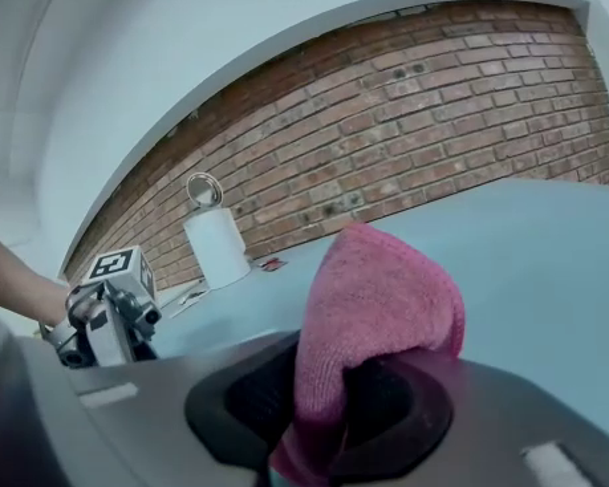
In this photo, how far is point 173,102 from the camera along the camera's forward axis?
0.585 meters

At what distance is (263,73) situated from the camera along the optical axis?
23.52 inches

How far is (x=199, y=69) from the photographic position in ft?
1.719

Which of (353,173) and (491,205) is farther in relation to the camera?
(353,173)

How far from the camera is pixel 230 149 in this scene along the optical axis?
0.713 m

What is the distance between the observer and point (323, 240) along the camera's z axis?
2.109 feet

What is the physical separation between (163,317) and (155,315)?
34.5 centimetres

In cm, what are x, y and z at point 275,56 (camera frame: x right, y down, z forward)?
(-11.5, -64.3, 53.6)

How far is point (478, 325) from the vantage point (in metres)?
0.116

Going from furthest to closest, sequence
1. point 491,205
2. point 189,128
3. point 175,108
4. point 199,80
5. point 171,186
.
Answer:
point 171,186 > point 189,128 > point 175,108 > point 199,80 > point 491,205

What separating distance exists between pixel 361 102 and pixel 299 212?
42.6 centimetres

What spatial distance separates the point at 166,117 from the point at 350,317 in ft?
3.113

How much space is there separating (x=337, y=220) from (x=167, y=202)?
816 mm

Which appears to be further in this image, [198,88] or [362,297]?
[198,88]

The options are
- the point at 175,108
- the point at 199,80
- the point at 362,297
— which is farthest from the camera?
the point at 175,108

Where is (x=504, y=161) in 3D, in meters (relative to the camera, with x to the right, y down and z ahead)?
(0.651, -0.267, 0.443)

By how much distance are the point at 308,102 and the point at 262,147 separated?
0.227 metres

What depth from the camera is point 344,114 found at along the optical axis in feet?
1.865

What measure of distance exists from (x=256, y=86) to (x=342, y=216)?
1.902 ft

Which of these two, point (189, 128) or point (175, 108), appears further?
point (189, 128)

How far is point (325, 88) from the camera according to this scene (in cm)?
55.9

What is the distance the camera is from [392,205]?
1.969 feet

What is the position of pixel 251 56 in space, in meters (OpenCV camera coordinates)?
(-0.187, -0.603, 0.499)
